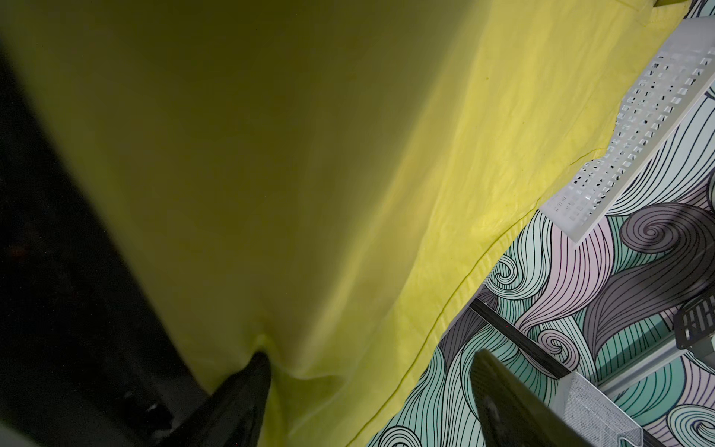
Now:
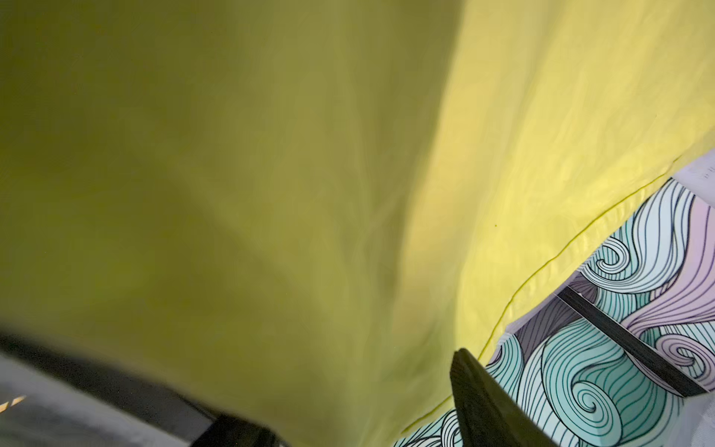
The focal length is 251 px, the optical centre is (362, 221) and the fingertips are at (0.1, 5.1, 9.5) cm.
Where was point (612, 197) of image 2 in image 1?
[501, 226]
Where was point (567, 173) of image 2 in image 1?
[472, 208]
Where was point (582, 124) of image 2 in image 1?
[480, 173]
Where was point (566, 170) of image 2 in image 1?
[471, 206]
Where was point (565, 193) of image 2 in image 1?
[471, 223]
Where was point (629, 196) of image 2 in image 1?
[513, 225]
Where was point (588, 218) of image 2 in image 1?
[488, 242]
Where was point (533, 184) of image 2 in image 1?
[450, 216]
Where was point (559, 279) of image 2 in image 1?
[472, 291]
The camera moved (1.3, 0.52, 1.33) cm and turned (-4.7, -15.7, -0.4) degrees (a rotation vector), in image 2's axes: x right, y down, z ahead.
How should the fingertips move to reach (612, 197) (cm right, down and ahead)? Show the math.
Same point in image 1: (501, 226)
Lens distortion: small, but non-square pixels can throw off triangulation
Depth by eye: about 15.2 cm
Right of the camera = (x - centre x) * depth / focal length = (612 - 362) * 15.2 / 251 = 15.1 cm
Down from the camera = (y - centre y) * depth / focal length = (197 - 221) * 15.2 / 251 = -1.5 cm
Offset = (right, down, depth) - fingertips = (15.1, -1.5, 15.2) - (0.1, 5.1, 9.5) = (15.0, -6.6, 5.7) cm
Between the fingers? no
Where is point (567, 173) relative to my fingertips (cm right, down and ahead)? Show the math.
Same point in image 1: (472, 208)
Lens distortion: small, but non-square pixels can throw off triangulation
Depth by eye: about 11.2 cm
Right of the camera = (x - centre x) * depth / focal length = (567 - 362) * 11.2 / 251 = 9.1 cm
Down from the camera = (y - centre y) * depth / focal length = (173 - 221) * 11.2 / 251 = -2.1 cm
Offset = (right, down, depth) - fingertips = (9.1, -2.1, 11.2) - (0.1, 5.1, 9.5) = (9.0, -7.2, 1.7) cm
Between the fingers? no
